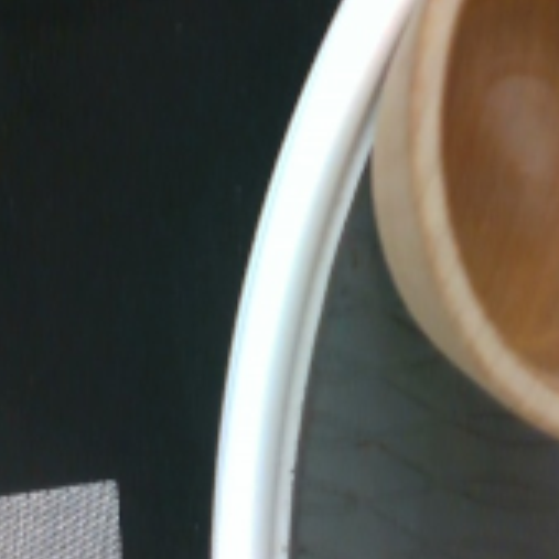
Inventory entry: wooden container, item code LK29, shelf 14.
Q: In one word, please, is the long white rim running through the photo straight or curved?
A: Curved
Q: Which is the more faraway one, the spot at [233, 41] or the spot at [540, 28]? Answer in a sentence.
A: The spot at [233, 41] is further away.
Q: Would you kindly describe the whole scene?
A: A round, hollow wooden container is partly in view on the right, resting on a dark grey surface beside a curved, glossy white rim. To the left of the rim is a plain black area, with the corner of a grey woven-looking material at the bottom left.
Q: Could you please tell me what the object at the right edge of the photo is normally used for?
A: Holding food or drink
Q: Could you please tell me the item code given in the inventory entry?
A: The item code is LK29.
